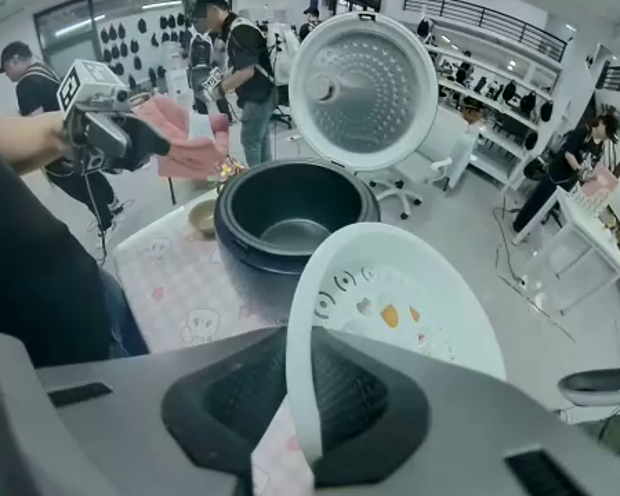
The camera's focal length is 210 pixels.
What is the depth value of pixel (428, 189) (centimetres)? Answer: 205
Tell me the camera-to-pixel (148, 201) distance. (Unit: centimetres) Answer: 171
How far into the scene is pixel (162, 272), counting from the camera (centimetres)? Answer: 46
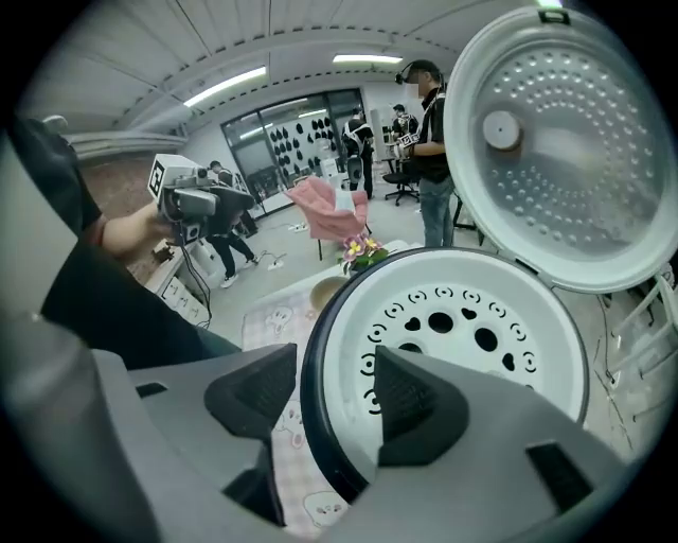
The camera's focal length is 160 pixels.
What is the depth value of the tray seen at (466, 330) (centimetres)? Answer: 13
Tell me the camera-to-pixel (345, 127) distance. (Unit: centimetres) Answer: 202
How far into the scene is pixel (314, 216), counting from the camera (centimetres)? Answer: 150
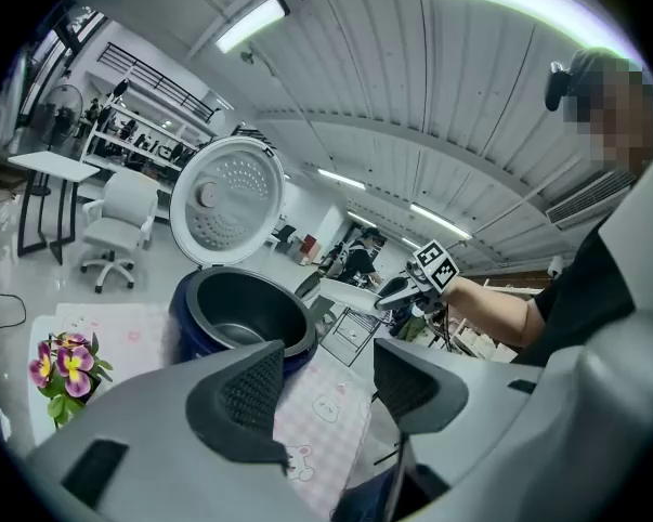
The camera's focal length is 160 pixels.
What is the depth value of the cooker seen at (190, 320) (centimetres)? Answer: 17
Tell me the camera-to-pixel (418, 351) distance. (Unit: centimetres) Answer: 7
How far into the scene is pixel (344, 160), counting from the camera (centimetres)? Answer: 334
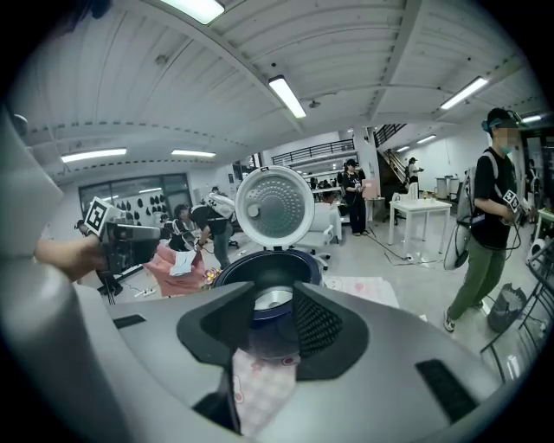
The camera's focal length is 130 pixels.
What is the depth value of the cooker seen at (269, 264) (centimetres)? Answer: 42
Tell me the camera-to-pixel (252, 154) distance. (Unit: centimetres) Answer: 424
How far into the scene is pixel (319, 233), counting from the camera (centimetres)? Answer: 193
